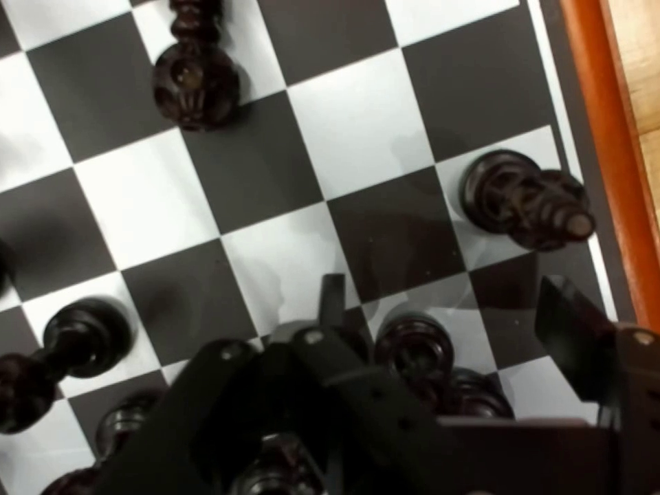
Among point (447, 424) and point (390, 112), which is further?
point (390, 112)

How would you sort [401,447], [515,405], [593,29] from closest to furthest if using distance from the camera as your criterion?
[401,447]
[593,29]
[515,405]

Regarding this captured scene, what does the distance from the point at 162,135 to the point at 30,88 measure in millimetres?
46

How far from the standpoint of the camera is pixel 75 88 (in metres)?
0.174

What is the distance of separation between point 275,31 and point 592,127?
11.0cm

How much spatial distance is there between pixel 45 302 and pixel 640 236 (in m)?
0.216

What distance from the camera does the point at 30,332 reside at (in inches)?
7.62

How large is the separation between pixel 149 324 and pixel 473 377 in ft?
0.393

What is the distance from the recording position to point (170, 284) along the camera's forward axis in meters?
0.186

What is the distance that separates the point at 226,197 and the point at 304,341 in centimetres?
7.7

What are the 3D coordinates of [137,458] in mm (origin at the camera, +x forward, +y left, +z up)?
(85, 32, -35)

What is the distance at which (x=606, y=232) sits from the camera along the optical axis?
0.552 ft

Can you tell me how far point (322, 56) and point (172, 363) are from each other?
0.123m

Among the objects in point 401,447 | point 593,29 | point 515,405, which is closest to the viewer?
point 401,447

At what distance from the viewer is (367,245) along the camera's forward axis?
0.581ft

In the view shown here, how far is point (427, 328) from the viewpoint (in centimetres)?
17.2

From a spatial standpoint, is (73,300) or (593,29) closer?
(593,29)

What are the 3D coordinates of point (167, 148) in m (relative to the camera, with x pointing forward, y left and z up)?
(0.176, 0.056, 0.034)

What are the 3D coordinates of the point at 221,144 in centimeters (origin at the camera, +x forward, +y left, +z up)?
(17.4, 3.7, 3.5)

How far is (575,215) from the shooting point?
0.344 ft

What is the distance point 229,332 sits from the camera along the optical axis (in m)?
0.188

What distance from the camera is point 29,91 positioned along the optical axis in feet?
0.577

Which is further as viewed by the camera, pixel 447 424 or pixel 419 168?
pixel 419 168
